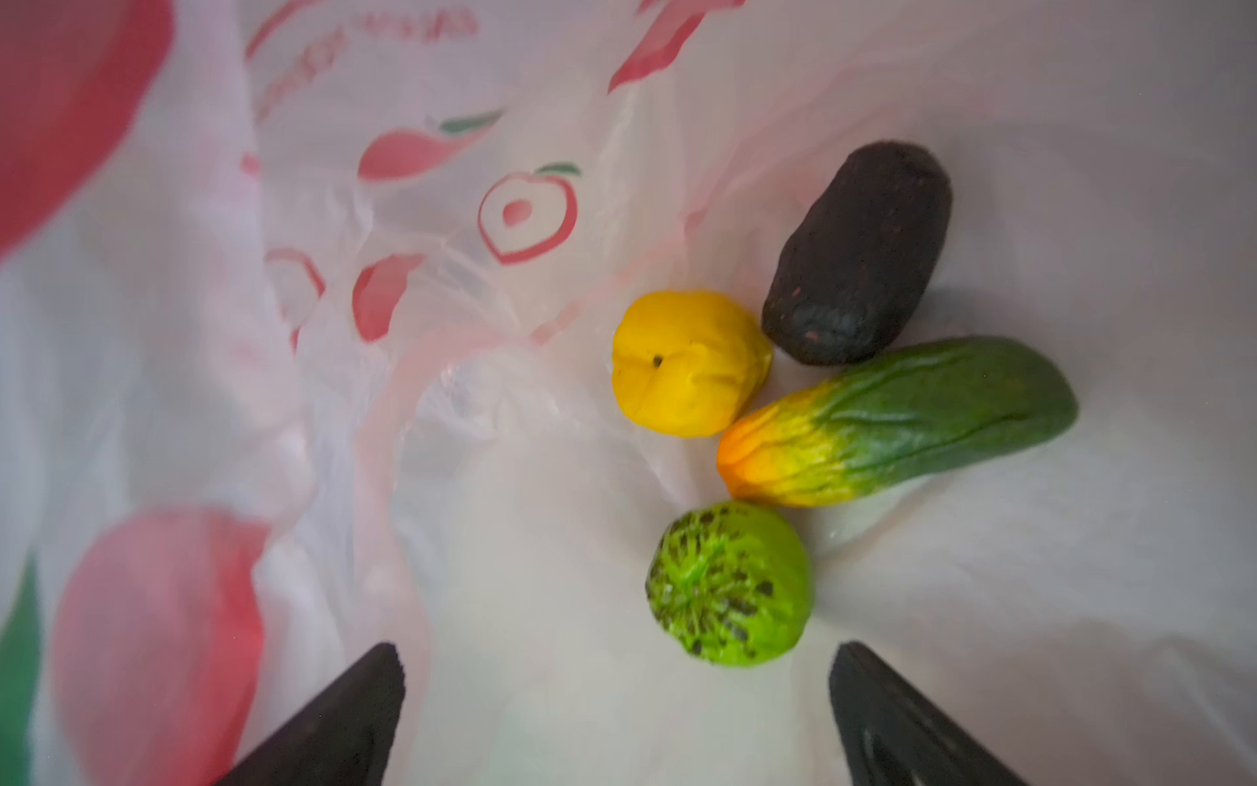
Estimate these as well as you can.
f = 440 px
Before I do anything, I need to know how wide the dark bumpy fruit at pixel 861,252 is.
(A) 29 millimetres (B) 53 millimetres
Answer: B
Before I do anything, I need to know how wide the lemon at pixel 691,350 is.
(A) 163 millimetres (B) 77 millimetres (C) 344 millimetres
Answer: B
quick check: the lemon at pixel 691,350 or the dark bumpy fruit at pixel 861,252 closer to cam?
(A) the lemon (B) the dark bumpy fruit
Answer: B
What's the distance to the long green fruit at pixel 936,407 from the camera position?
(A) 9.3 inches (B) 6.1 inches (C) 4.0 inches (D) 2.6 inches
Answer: B
